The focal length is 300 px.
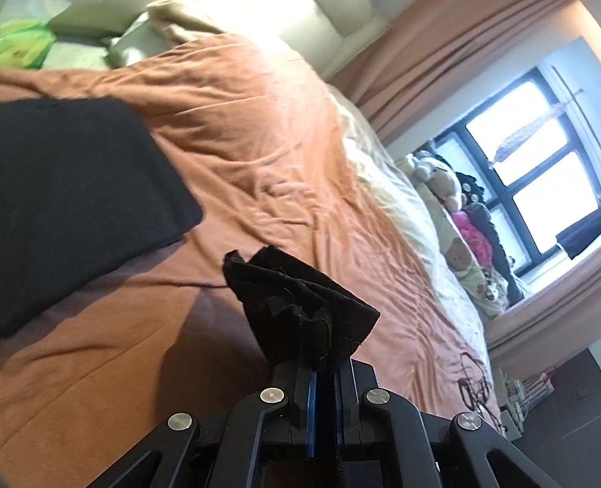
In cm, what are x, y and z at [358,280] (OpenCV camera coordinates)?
(12.1, 7.7, 61.4)

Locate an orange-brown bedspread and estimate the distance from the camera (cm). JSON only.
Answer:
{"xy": [270, 128], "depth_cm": 52.6}

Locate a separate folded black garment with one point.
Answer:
(44,204)

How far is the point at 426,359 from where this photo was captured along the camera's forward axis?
0.64 meters

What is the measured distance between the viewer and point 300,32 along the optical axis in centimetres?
95.4

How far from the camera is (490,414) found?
30.28 inches

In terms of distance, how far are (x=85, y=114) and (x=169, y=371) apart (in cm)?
30.7

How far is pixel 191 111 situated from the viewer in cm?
41.5

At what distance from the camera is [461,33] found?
3.643 ft

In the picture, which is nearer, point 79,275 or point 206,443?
point 206,443

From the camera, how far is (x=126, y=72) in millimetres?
370

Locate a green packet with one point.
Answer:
(14, 43)

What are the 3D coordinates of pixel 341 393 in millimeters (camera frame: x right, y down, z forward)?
(12, 45, 81)

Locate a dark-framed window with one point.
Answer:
(540, 156)

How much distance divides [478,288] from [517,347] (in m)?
0.50

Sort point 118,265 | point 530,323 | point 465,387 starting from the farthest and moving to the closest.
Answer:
point 530,323
point 465,387
point 118,265

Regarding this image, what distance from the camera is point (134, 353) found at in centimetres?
22.3

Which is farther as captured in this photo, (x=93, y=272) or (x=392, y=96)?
(x=392, y=96)

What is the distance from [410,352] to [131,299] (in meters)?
0.57

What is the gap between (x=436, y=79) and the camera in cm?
128.8

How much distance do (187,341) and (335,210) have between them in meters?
0.57
